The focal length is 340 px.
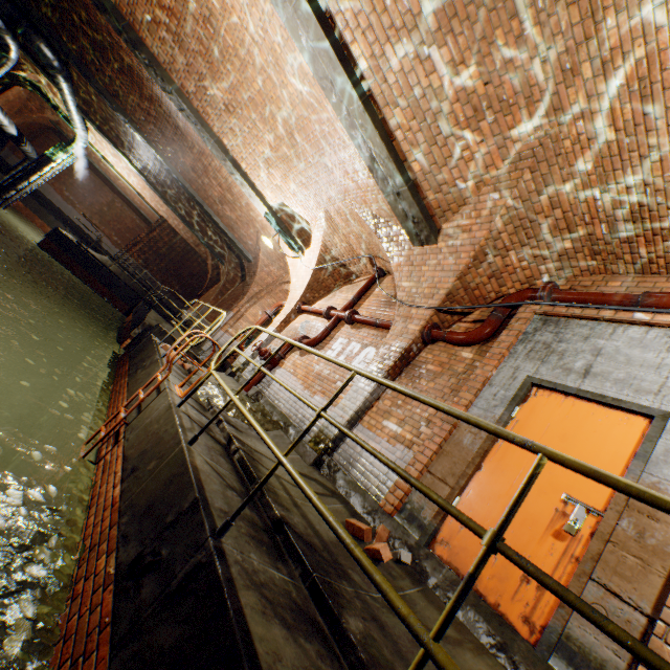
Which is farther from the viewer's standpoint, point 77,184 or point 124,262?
point 77,184

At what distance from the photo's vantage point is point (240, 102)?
6.88 metres

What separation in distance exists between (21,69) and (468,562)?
83.5 ft

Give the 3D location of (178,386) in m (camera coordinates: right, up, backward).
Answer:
(-2.27, -0.75, -4.86)

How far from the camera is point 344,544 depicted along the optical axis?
56.8 inches

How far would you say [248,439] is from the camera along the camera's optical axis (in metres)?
4.77

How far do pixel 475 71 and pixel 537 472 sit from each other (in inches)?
164

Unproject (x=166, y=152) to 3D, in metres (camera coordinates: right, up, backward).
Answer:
(-5.77, 6.28, -11.51)

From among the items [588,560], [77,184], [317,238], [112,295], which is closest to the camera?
[588,560]

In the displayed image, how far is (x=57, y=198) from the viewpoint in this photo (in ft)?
83.6

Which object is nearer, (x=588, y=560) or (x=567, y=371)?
(x=588, y=560)

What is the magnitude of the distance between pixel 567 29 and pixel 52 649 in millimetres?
6019

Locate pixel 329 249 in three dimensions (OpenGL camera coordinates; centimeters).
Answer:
(-15, 223, -874)

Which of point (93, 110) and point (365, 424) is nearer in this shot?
point (365, 424)

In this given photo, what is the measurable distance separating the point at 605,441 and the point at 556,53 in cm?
359

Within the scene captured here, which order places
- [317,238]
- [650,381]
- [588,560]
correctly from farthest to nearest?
[317,238], [650,381], [588,560]

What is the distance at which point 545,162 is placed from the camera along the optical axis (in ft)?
12.5

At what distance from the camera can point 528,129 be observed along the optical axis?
3.71m

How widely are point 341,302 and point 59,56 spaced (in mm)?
13626

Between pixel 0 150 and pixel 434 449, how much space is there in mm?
32733

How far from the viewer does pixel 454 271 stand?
5.16m

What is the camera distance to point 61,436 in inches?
258

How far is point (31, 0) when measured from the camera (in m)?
9.45
